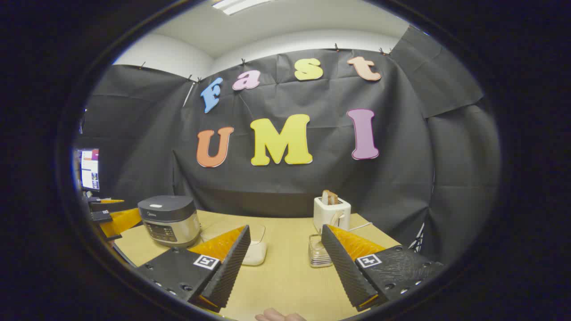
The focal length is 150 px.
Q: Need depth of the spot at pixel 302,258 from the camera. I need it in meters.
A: That's 0.402 m.
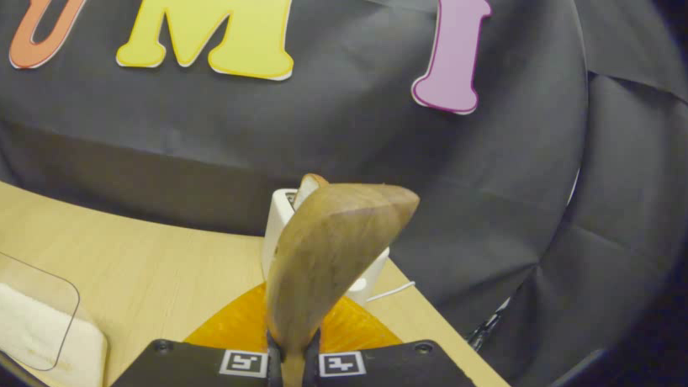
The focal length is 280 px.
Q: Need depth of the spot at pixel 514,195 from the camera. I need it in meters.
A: That's 0.557 m.
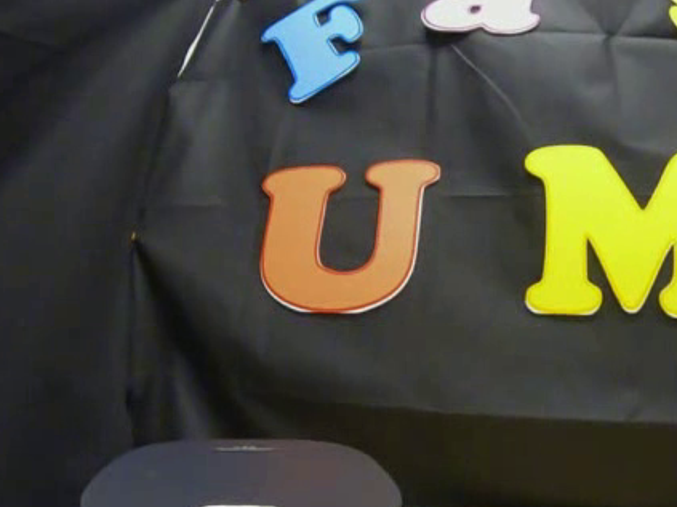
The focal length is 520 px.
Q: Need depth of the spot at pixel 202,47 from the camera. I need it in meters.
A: That's 1.137 m.
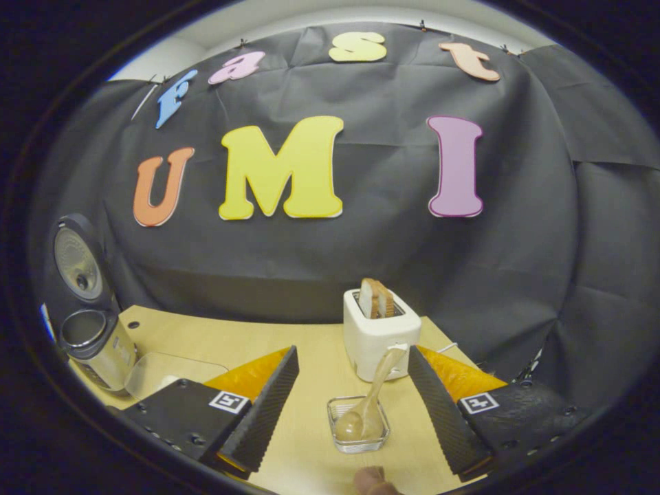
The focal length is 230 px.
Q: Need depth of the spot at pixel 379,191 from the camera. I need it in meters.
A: That's 0.507 m.
